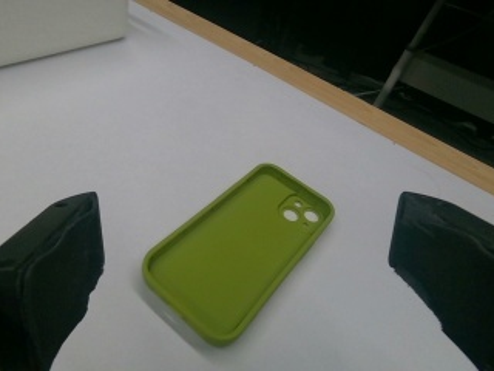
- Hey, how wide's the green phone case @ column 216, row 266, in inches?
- 2.9 inches
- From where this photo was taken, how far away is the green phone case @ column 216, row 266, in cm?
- 22.7 centimeters
